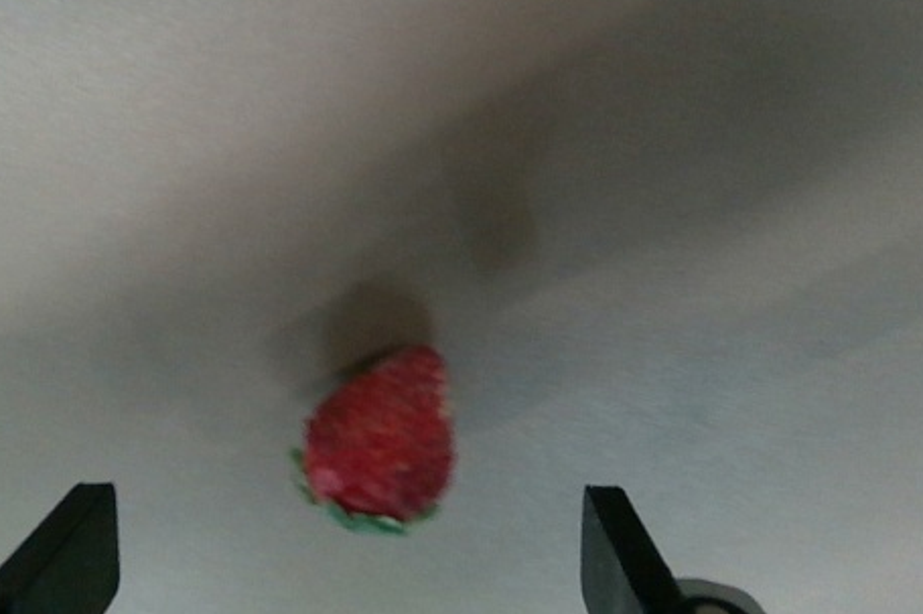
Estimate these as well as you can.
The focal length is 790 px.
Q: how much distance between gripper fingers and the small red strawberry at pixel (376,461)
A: 0.9 inches
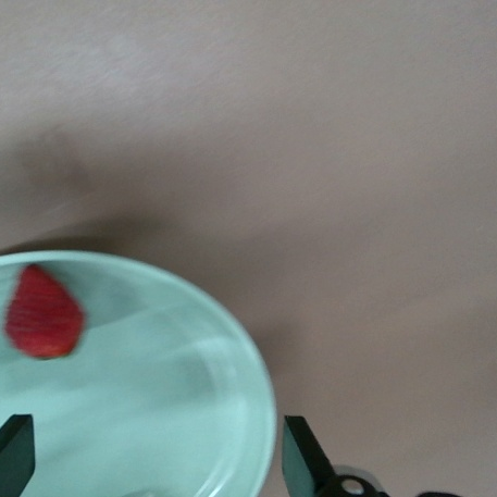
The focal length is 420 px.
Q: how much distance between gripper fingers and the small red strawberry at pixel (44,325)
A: 2.3 inches
